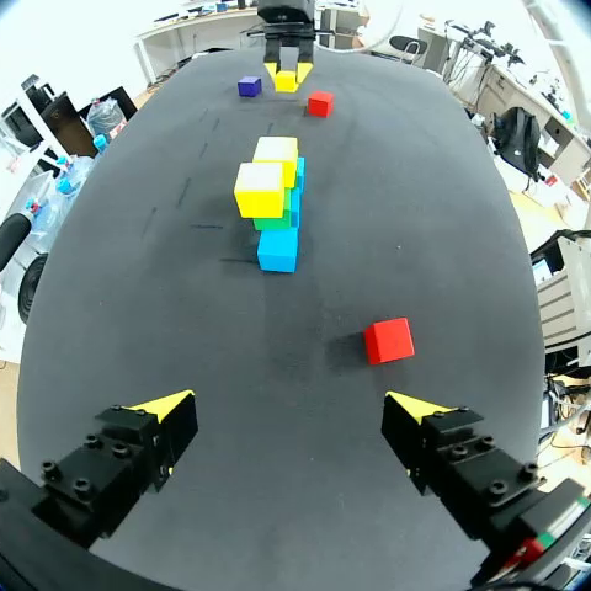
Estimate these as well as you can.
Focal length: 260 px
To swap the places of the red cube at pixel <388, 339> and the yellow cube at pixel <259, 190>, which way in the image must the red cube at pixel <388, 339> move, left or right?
Left
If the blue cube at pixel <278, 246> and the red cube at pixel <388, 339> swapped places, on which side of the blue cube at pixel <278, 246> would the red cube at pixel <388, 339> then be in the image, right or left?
Left
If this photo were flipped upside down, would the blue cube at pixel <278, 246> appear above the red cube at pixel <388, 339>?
No
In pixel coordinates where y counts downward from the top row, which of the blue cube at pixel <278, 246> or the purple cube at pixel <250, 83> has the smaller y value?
The purple cube
